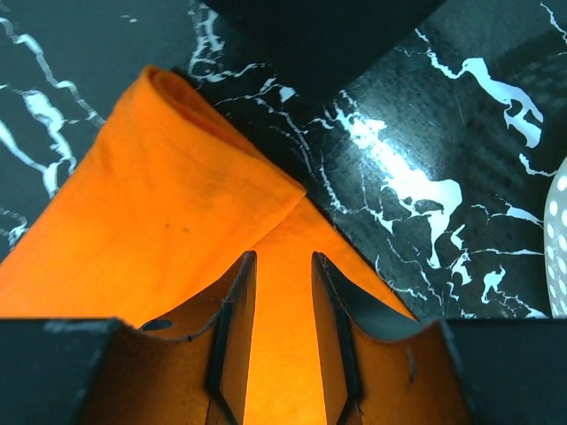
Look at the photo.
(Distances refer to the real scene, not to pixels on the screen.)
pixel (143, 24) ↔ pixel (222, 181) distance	7.6cm
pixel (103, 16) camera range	15.0cm
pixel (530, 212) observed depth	17.0cm
